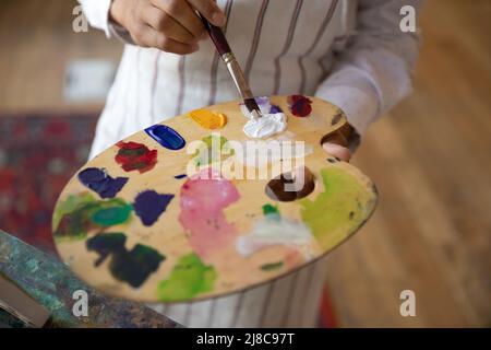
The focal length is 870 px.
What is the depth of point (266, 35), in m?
1.218
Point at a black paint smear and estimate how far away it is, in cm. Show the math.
Location: (126, 258)
Endpoints: (87, 240), (154, 271)
Apparent size = sqrt((154 - 87)**2 + (271 - 240)**2) = 74 px
Physical size ~ 7.8 cm
Distance from the camera = focal length * physical size / apparent size = 870 * 7.8 / 74 = 91.7 cm
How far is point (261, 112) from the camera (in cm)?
112.2
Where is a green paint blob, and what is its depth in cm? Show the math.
Location: (337, 207)
Endpoints: (316, 238), (356, 178)
Apparent size = sqrt((356 - 316)**2 + (238 - 178)**2) = 72 px
Physical size ~ 8.1 cm
Distance from the camera = focal length * physical size / apparent size = 870 * 8.1 / 72 = 97.9 cm
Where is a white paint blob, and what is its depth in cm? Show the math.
Location: (275, 236)
Endpoints: (237, 240), (310, 233)
Apparent size = sqrt((310 - 237)**2 + (240 - 233)**2) = 73 px
Physical size ~ 8.0 cm
Distance from the camera = focal length * physical size / apparent size = 870 * 8.0 / 73 = 95.3 cm
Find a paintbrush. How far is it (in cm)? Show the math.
Location: (232, 67)
Endpoints: (200, 14), (259, 117)
Apparent size = sqrt((259 - 200)**2 + (117 - 14)**2) = 119 px
Physical size ~ 15.0 cm
Distance from the camera = focal length * physical size / apparent size = 870 * 15.0 / 119 = 109.7 cm
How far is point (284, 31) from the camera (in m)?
1.221
